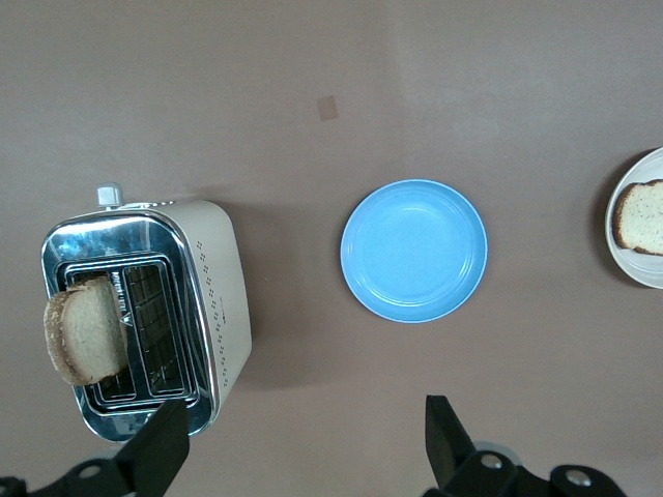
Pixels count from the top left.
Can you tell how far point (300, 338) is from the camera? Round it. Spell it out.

twenty-three inches

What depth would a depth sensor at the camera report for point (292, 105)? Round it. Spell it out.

twenty-one inches

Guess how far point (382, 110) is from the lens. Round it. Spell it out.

twenty-one inches

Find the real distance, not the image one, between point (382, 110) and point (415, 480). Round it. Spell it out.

twenty-two inches

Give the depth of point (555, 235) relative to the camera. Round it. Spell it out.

twenty-two inches

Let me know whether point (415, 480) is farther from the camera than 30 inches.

no

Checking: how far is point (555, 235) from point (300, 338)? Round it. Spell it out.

fifteen inches

